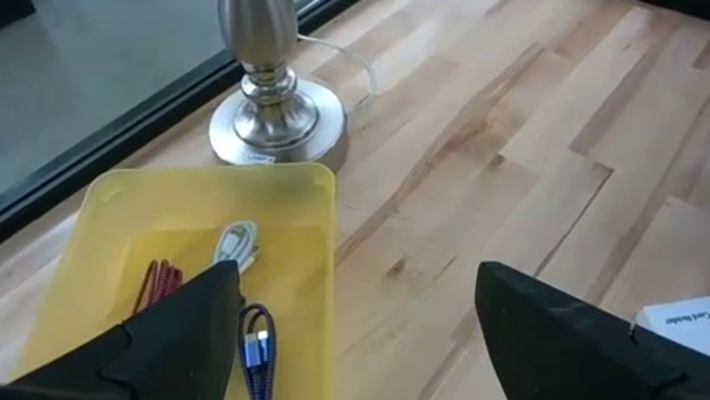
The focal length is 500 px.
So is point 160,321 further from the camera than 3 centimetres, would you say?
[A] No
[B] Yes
B
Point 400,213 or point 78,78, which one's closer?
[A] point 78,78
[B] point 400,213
B
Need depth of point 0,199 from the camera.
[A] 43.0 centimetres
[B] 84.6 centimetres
A
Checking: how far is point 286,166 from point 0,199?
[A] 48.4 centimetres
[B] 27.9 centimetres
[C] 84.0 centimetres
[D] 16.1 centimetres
B
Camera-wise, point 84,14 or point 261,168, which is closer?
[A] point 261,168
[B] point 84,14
A
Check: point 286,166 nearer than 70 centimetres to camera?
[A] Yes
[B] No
A
